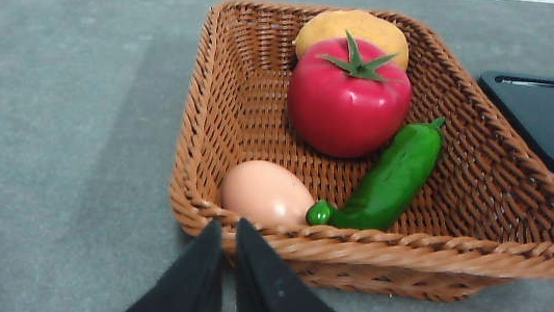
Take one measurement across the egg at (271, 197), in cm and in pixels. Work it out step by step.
Actual span ≈ 4.8 cm
Opposite edges: (227, 174), (305, 215)
Apparent span = √((305 − 227)² + (215 − 174)²) = 88 px
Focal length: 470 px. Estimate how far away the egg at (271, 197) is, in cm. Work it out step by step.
Distance = focal length × actual span ÷ apparent span = 470 × 4.8 ÷ 88 = 25.6 cm
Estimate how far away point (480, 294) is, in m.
0.260
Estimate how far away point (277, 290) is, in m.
0.085
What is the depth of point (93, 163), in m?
0.322
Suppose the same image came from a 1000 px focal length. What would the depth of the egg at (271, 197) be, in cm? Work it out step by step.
Distance = focal length × actual span ÷ apparent span = 1000 × 4.8 ÷ 88 = 54.5 cm
